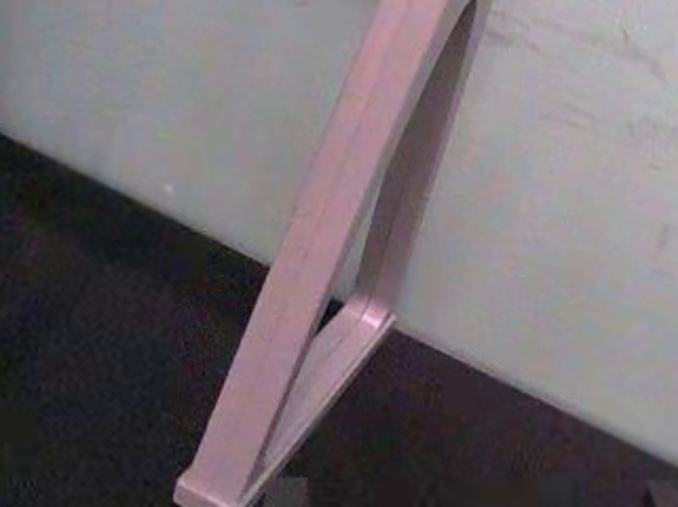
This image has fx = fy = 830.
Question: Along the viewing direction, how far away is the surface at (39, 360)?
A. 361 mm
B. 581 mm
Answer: A. 361 mm

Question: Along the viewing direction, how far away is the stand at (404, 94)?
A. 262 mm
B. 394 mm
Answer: A. 262 mm

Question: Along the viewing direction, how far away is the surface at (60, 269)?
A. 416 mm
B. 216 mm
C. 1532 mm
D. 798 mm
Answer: A. 416 mm

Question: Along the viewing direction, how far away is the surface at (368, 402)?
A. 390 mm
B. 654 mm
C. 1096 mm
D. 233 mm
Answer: A. 390 mm

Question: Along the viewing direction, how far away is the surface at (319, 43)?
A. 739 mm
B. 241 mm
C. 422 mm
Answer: C. 422 mm

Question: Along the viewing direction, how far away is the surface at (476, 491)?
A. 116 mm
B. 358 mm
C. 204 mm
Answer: B. 358 mm

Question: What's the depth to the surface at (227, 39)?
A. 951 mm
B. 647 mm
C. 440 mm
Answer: C. 440 mm

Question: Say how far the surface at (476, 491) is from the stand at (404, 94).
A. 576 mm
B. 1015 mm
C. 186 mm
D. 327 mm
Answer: C. 186 mm

